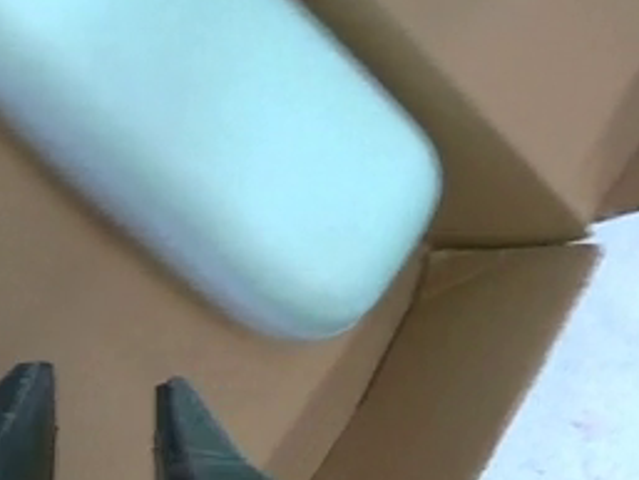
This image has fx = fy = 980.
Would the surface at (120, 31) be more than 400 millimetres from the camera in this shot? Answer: No.
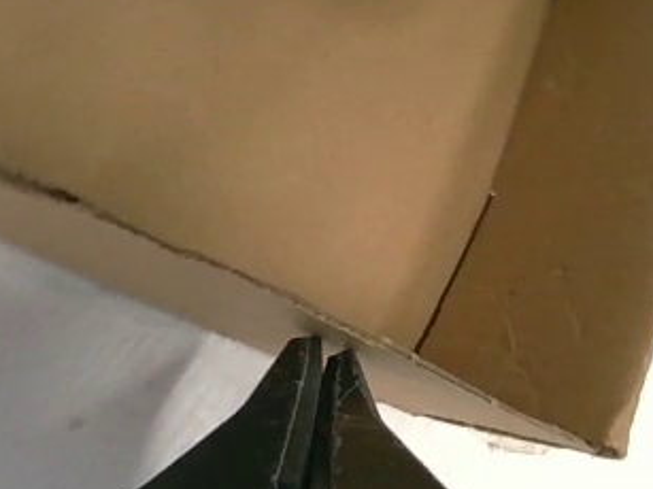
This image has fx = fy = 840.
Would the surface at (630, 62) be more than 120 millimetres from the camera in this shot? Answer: Yes.
